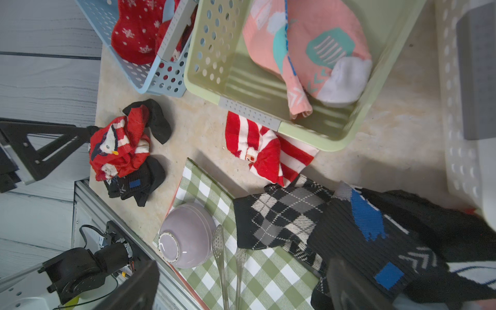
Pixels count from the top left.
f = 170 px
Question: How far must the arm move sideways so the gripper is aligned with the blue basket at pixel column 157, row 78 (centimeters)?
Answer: Around 13.2 centimeters left.

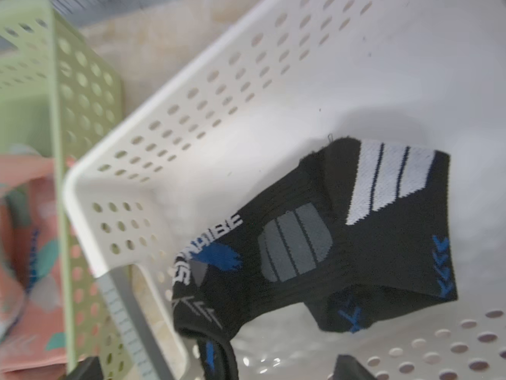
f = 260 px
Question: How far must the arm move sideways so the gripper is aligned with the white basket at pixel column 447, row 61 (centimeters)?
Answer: Around 14.8 centimeters right.

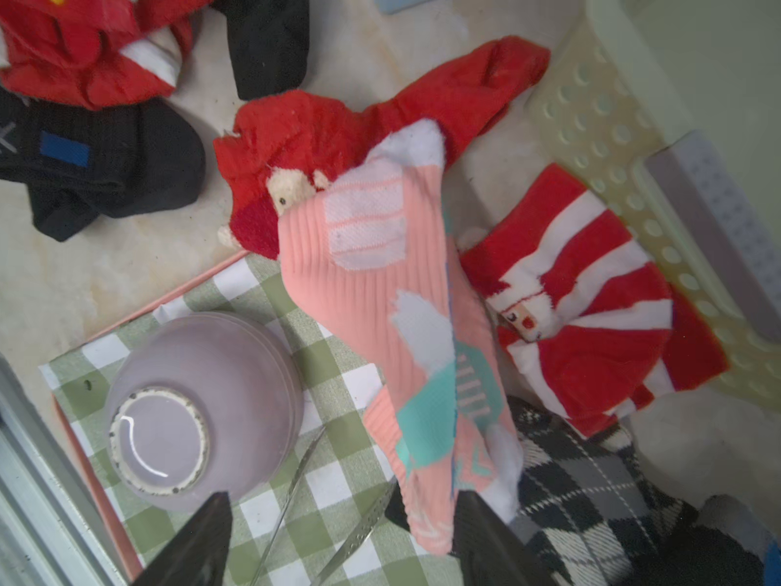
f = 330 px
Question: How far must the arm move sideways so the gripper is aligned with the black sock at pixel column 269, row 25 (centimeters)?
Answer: Around 4.4 centimeters left.

